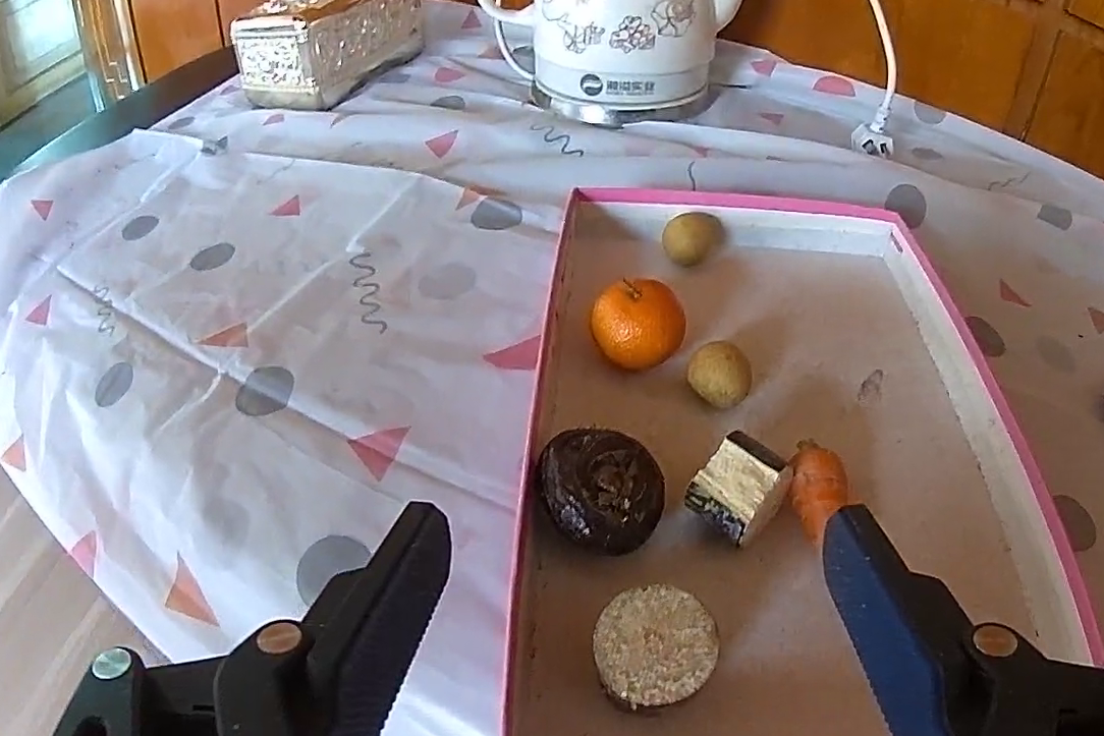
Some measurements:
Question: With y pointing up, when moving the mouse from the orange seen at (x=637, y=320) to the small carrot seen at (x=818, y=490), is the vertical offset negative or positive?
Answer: negative

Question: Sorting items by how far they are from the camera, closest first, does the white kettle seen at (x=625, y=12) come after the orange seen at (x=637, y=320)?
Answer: yes

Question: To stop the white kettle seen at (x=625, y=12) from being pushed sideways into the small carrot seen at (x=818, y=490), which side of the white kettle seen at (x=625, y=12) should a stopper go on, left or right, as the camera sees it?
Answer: right

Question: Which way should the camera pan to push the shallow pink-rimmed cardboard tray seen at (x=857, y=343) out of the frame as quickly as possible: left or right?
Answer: left

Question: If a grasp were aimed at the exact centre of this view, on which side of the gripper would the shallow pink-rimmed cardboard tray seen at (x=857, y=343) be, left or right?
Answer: right

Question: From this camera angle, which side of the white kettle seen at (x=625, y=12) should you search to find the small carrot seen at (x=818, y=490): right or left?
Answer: right

